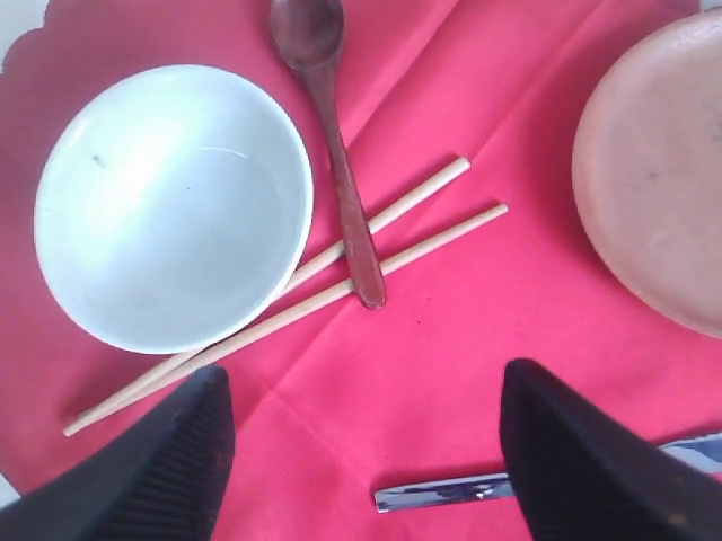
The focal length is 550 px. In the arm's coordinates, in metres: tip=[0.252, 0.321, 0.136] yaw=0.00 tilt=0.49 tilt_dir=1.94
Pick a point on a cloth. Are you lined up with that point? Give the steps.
Cloth: at (359, 400)
Where the gripper would land: (414, 350)
Offset right in the picture ≈ -0.027 m
Offset up in the picture ≈ -0.025 m
Picture right, in the arm's axes = (cos(yaw), sin(yaw)) = (cos(0.00), sin(0.00)) = (1.000, 0.000)
Picture up, in the arm's axes = (-sin(yaw), cos(yaw)) = (0.000, 1.000)
Move = offset right · picture right + offset up · picture up = -0.027 · (1.000, 0.000) + (-0.025) · (0.000, 1.000) = (-0.027, -0.025) m
Goal = tip + move = (0.252, 0.321) + (-0.027, -0.025) = (0.225, 0.296) m
Distance to move = √((-0.027)² + (-0.025)²) = 0.037 m
Lined up (within 0.02 m)? 0.037 ≥ 0.02, so no
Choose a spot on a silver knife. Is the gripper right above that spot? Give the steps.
Silver knife: at (701, 453)
Where the gripper would land: (414, 350)
Offset right in the picture ≈ 0.122 m
Offset up in the picture ≈ -0.039 m
Picture right, in the arm's axes = (cos(yaw), sin(yaw)) = (cos(0.00), sin(0.00)) = (1.000, 0.000)
Picture up, in the arm's axes = (-sin(yaw), cos(yaw)) = (0.000, 1.000)
Move = offset right · picture right + offset up · picture up = 0.122 · (1.000, 0.000) + (-0.039) · (0.000, 1.000) = (0.122, -0.039) m
Goal = tip + move = (0.252, 0.321) + (0.122, -0.039) = (0.374, 0.282) m
Distance to move = √(0.122² + (-0.039)²) = 0.128 m
Lined up (within 0.02 m)? 0.128 ≥ 0.02, so no
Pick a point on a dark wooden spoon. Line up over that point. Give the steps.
Dark wooden spoon: at (307, 27)
Where the gripper would land: (414, 350)
Offset right in the picture ≈ -0.060 m
Offset up in the picture ≈ 0.169 m
Picture right, in the arm's axes = (cos(yaw), sin(yaw)) = (cos(0.00), sin(0.00)) = (1.000, 0.000)
Picture up, in the arm's axes = (-sin(yaw), cos(yaw)) = (0.000, 1.000)
Move = offset right · picture right + offset up · picture up = -0.060 · (1.000, 0.000) + 0.169 · (0.000, 1.000) = (-0.060, 0.169) m
Goal = tip + move = (0.252, 0.321) + (-0.060, 0.169) = (0.192, 0.490) m
Distance to move = √((-0.060)² + 0.169²) = 0.179 m
Lined up before the move (within 0.02 m)? 0.179 ≥ 0.02, so no
